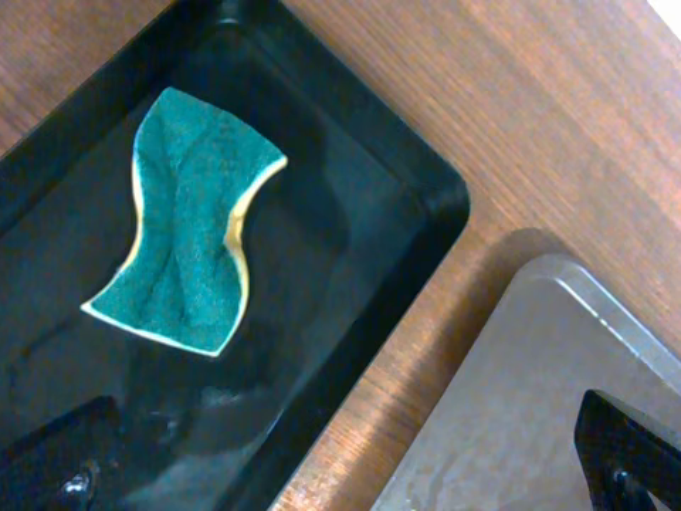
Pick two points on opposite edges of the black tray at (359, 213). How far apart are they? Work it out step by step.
Actual span ≈ 19.1 cm
Opposite edges: (24, 141), (322, 427)
Span in the image = √((322 - 24)² + (427 - 141)²) = 413 px
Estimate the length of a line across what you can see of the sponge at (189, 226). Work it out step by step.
Actual span ≈ 11.7 cm
Opposite edges: (153, 340), (226, 112)
Span in the image = √((226 - 153)² + (340 - 112)²) = 239 px
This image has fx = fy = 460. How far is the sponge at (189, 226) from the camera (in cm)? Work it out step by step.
Depth = focal length × actual span / span in the image = 460 × 11.7 / 239 = 22.5 cm
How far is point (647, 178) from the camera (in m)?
0.377
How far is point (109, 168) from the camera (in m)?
0.239
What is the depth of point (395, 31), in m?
0.310
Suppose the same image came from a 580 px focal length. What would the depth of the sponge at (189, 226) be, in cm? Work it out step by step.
Depth = focal length × actual span / span in the image = 580 × 11.7 / 239 = 28.4 cm
